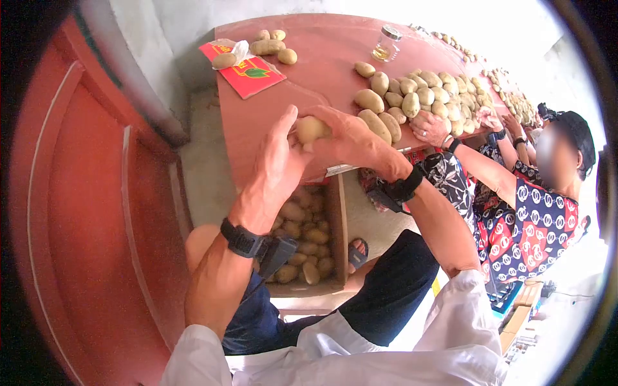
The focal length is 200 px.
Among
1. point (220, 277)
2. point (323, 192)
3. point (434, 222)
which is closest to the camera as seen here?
point (220, 277)

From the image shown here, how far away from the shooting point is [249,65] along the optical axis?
0.47 metres

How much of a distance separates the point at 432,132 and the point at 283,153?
0.46 meters

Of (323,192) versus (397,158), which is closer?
(397,158)

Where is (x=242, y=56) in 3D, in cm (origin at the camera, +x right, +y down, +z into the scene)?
(-19.8, -41.1, 45.5)

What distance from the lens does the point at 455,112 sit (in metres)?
0.47

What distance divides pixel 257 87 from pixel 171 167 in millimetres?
502

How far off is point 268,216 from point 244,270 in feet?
0.28

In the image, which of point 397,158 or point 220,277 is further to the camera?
point 397,158

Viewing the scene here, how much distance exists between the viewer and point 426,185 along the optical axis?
25.1 centimetres

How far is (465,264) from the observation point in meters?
0.23

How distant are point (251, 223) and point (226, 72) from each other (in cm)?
48.0

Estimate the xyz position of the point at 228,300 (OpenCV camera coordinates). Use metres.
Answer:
(-0.118, 0.153, 0.242)

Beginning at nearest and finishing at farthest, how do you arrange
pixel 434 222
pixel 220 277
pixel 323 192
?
1. pixel 220 277
2. pixel 434 222
3. pixel 323 192

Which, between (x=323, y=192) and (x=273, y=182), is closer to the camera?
(x=273, y=182)

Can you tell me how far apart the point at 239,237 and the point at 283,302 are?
602 millimetres

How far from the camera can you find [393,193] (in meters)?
0.32

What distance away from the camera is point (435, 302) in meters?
0.25

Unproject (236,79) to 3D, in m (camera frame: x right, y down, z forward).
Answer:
(-0.203, -0.325, 0.456)

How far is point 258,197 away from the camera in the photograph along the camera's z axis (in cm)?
24.0

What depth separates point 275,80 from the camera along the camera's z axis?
0.47m

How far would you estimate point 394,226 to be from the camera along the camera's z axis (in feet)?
2.85

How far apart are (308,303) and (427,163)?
675 millimetres
